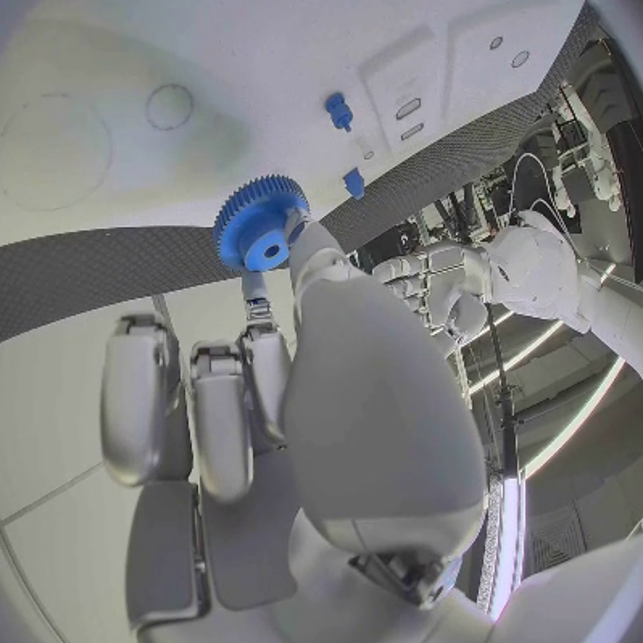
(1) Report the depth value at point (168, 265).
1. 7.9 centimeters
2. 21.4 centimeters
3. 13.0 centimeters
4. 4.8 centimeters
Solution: 2
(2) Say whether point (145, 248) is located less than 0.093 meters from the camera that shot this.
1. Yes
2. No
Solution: 2
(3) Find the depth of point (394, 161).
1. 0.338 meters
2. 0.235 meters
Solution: 2
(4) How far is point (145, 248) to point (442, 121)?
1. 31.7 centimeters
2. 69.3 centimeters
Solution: 1
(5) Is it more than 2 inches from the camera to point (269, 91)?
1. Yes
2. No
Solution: 1
